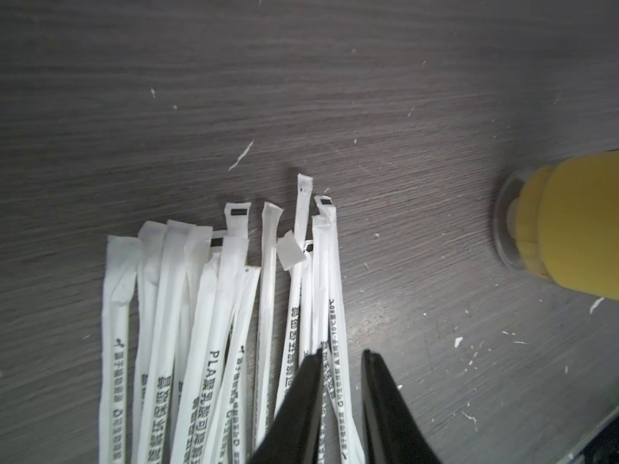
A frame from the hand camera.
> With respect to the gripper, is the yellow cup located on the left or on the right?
right
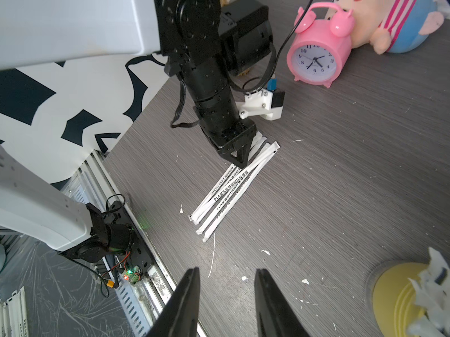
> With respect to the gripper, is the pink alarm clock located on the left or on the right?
right
